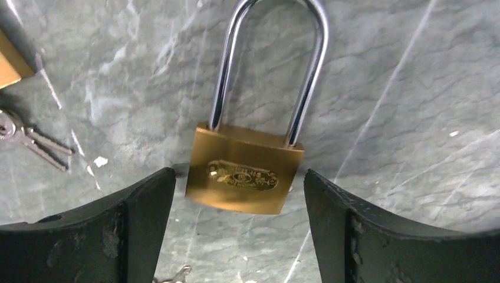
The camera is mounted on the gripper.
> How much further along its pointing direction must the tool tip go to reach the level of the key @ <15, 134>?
0.7 centimeters
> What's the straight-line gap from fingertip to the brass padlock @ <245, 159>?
1.5 centimeters
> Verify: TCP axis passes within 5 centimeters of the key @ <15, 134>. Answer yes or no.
no
